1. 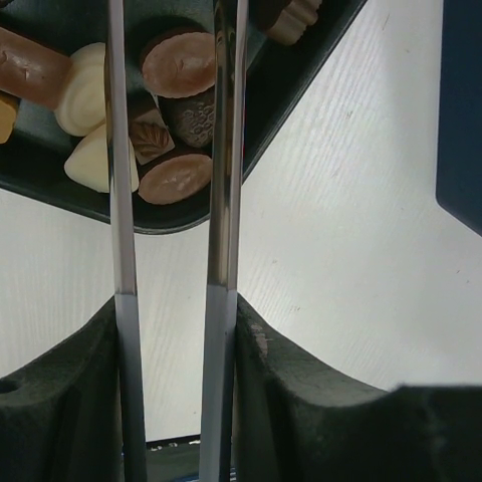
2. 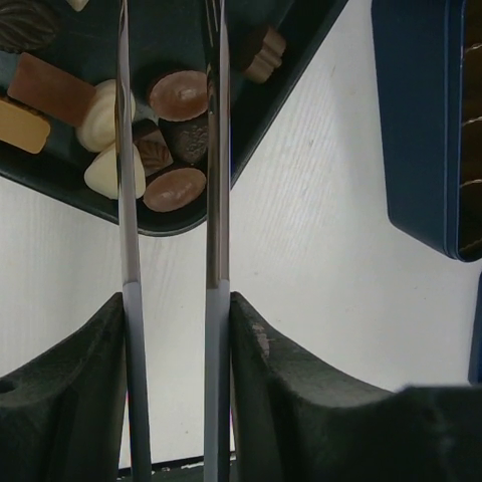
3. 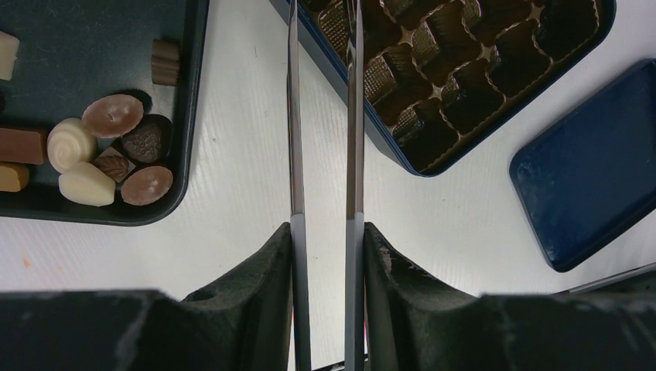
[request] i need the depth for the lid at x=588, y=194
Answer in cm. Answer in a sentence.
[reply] The camera is separated from the lid at x=588, y=194 by 36.9 centimetres.
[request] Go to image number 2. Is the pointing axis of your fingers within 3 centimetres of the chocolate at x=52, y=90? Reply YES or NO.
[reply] NO
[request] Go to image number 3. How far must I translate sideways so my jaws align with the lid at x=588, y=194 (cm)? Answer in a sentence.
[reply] In the left-right direction, the lid at x=588, y=194 is displaced from the claw by 28.8 centimetres to the right.
